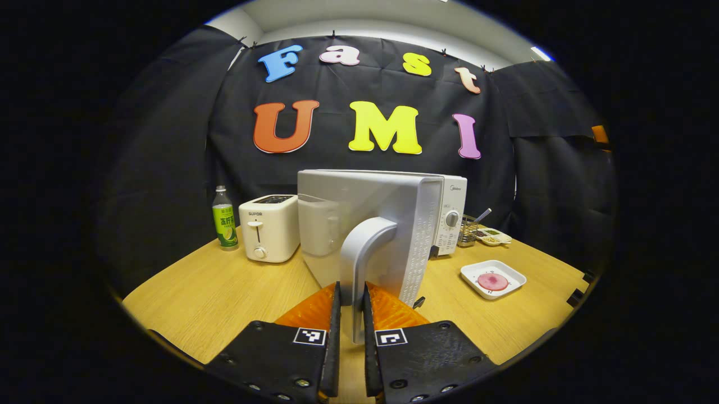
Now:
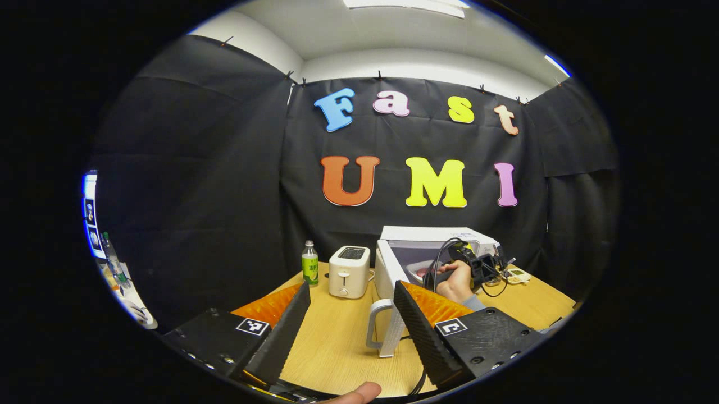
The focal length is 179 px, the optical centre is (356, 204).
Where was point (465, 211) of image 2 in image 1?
[420, 159]
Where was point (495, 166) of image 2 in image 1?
[454, 116]
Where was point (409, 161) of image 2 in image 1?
[353, 105]
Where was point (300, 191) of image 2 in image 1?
[229, 143]
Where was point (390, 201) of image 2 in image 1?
[329, 145]
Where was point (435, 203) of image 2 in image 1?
[383, 148]
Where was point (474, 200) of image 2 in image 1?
[430, 148]
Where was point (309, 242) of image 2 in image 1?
[220, 187]
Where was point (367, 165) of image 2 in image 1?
[304, 108]
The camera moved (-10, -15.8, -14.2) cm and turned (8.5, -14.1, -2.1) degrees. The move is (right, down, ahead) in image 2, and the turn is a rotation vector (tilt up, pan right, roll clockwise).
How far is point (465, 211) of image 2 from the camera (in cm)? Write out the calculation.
Same point in image 1: (420, 159)
Lens distortion: too large to triangulate
Estimated depth ≈ 88.6 cm
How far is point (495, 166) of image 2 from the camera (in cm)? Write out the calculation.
Same point in image 1: (454, 116)
Lens distortion: too large to triangulate
Estimated depth ≈ 83.4 cm
